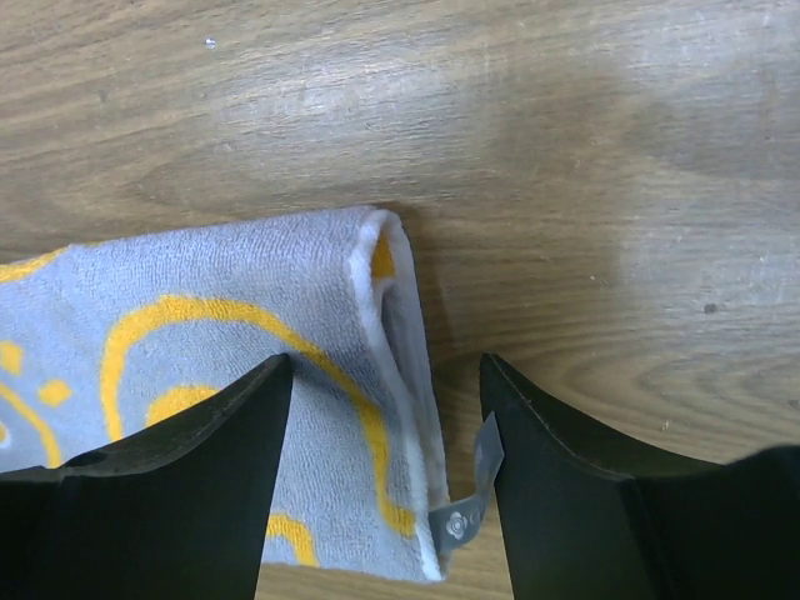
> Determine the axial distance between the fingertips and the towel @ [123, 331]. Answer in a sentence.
Ignoring sideways offset, the towel @ [123, 331] is ahead of the fingertips along the tool axis by 1.6 centimetres.
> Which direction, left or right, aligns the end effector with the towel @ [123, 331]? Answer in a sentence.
Relative to the gripper, the towel @ [123, 331] is on the left.
